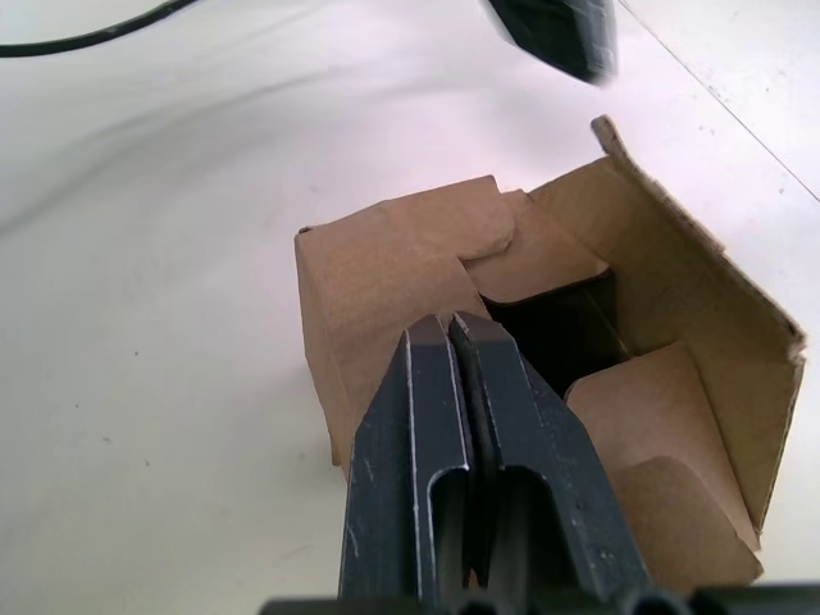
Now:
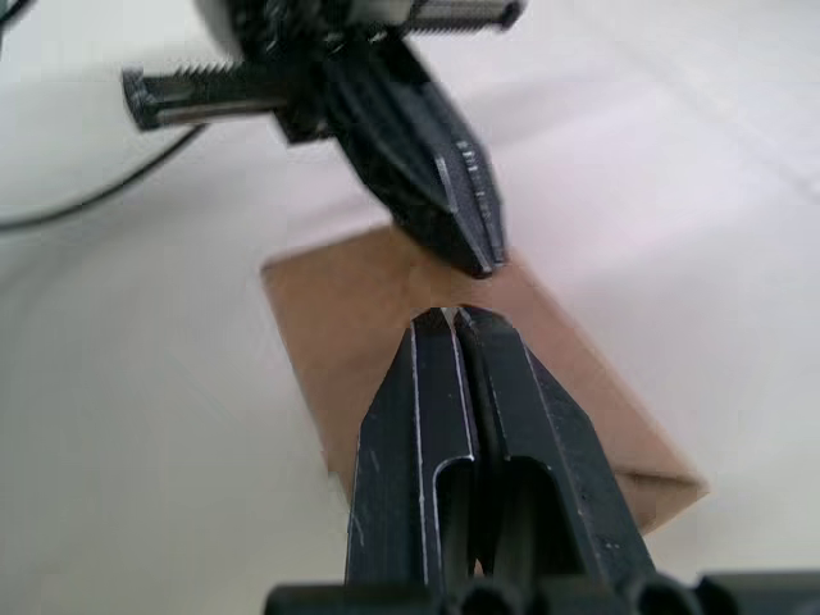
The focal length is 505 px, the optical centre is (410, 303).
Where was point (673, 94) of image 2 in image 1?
[732, 92]
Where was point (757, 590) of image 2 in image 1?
on the gripper
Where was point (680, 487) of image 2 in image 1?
moved
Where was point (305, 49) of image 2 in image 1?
out of view
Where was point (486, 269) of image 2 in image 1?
moved
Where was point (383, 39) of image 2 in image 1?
out of view
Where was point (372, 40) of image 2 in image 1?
out of view
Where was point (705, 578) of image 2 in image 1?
on the gripper
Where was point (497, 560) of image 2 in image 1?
on the gripper
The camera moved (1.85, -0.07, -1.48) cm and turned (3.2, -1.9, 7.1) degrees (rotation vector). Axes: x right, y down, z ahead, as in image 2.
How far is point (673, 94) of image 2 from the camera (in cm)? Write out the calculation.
In image 1: (732, 92)
Lens distortion: small
Corrected for the turn = (732, 92) rotated by (-3.2, 1.9, -7.1) degrees = (721, 82)
Parallax in x = 721 − 673 = 48 px
Pixels from centre = 721 − 410 = 311 px
Depth = (focal length × move right − pixels from centre × move ahead) / parallax = (505 × 1.85 − 311 × (-1.48)) / 48 = (934.25 − (-460.28)) / 48 = 1394.53 / 48 = 29.1 cm
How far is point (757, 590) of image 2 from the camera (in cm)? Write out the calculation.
In image 1: it moves with the camera, so can't triangulate
Depth by eye ≈ 4.8 cm
